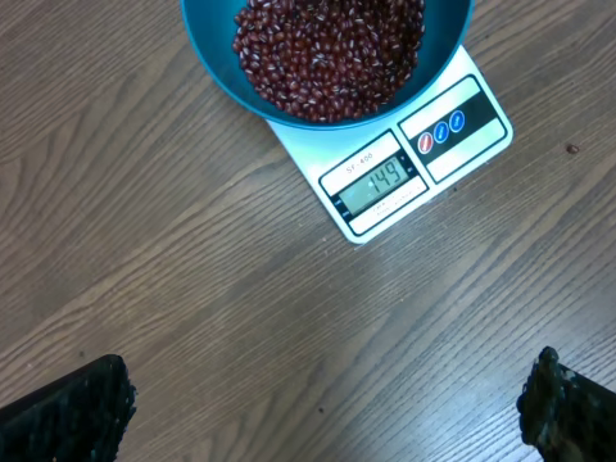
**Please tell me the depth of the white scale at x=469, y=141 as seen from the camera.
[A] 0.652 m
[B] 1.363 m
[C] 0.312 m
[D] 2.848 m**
C

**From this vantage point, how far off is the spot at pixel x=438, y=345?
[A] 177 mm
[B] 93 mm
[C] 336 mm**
C

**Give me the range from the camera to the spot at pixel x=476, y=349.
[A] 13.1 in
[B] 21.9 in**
A

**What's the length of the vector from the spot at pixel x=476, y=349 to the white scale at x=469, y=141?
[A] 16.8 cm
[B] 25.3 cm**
A

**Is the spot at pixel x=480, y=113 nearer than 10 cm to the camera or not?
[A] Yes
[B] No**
B

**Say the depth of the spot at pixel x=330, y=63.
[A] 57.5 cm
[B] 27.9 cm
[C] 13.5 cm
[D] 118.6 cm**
B

